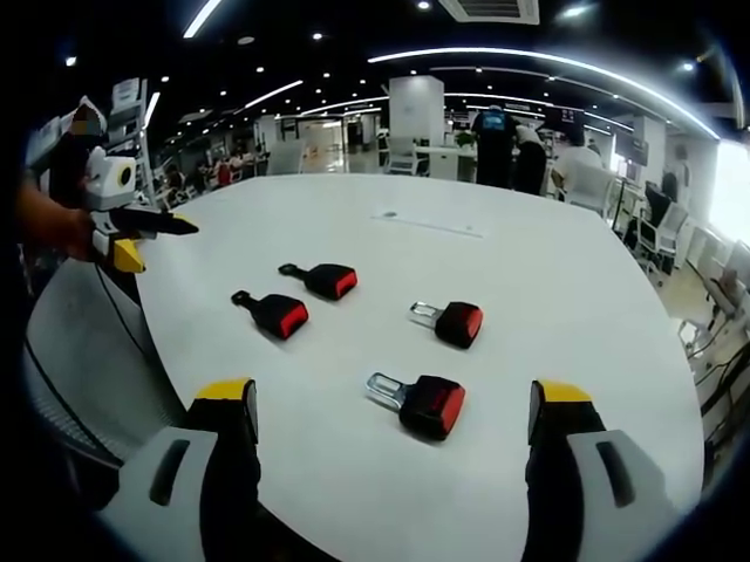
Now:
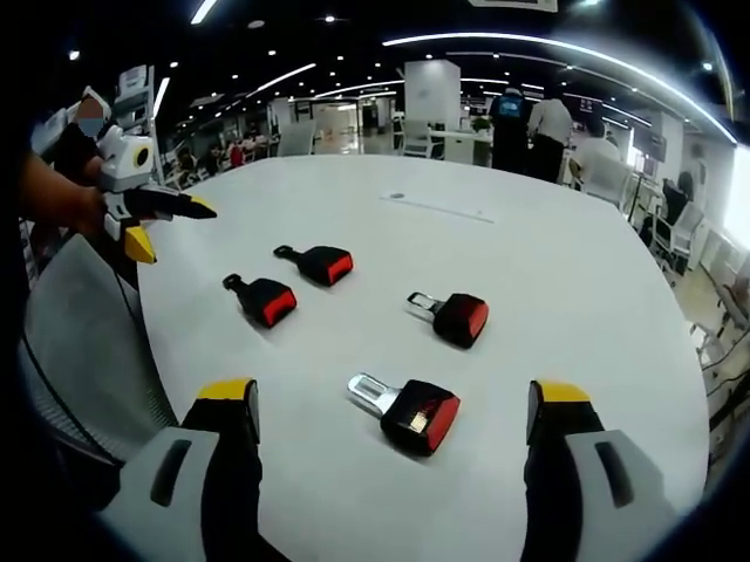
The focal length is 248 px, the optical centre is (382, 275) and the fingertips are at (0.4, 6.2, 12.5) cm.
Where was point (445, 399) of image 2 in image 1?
[454, 390]
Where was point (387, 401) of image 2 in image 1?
[402, 395]
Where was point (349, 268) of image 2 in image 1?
[354, 283]
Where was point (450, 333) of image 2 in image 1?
[450, 336]
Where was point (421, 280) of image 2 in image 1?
[419, 290]
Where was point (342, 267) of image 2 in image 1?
[348, 282]
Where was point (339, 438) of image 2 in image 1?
[361, 431]
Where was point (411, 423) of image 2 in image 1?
[427, 411]
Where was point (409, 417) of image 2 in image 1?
[424, 406]
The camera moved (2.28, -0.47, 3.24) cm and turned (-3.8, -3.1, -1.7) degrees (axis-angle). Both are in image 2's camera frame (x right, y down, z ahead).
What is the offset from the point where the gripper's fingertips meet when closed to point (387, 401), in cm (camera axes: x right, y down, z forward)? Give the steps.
Match in image 1: (402, 395)
Lens distortion: small
With the camera's turn undone = (402, 395) rotated by (3.8, 3.1, 1.7) degrees = (412, 377)
Shift in x = 412 − 387 = 25 px
Pixels from centre = 412 − 382 = 30 px
Depth = (focal length × move right − pixels from centre × move ahead) ÷ shift = (248 × 2.28 − 30 × 3.24) ÷ 25 = (565.44 − 97.2) ÷ 25 = 468.24 ÷ 25 = 18.7 cm
Right of the camera ≈ 0.4 cm
Down from the camera ≈ 10.4 cm
From the fingertips = (right, down, depth) − fingertips = (0.4, 10.4, 18.7) − (0.4, 6.2, 12.5) = (0.0, 4.2, 6.2) cm
If I closed now, would that point be between the fingertips? no
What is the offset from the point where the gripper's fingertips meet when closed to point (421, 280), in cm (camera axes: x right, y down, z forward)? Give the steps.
Match in image 1: (419, 290)
Lens distortion: small
With the camera's turn undone = (419, 290) rotated by (3.8, 3.1, 1.7) degrees = (433, 275)
Shift in x = 433 − 421 = 12 px
Pixels from centre = 433 − 382 = 51 px
Depth = (focal length × move right − pixels from centre × move ahead) ÷ shift = (248 × 2.28 − 51 × 3.24) ÷ 12 = (565.44 − 165.24) ÷ 12 = 400.2 ÷ 12 = 33.4 cm
Right of the camera = (x − centre x) × depth ÷ focal length = (421 − 382) × 33.4 ÷ 248 = 5.3 cm
Down from the camera = (y − centre y) × depth ÷ focal length = (280 − 275) × 33.4 ÷ 248 = 0.7 cm
From the fingertips = (right, down, depth) − fingertips = (5.3, 0.7, 33.4) − (0.4, 6.2, 12.5) = (4.9, -5.5, 20.9) cm
If I closed now, would that point be between the fingertips? no
